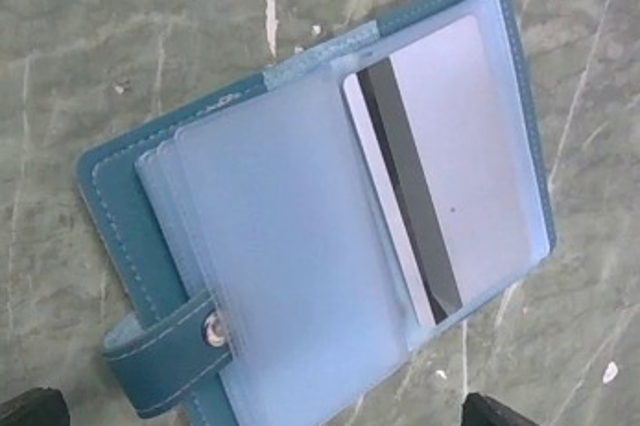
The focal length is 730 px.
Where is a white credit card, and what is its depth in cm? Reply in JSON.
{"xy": [428, 115], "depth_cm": 21.9}
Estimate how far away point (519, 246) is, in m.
0.252
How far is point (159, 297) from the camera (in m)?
0.182
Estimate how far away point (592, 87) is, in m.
0.272
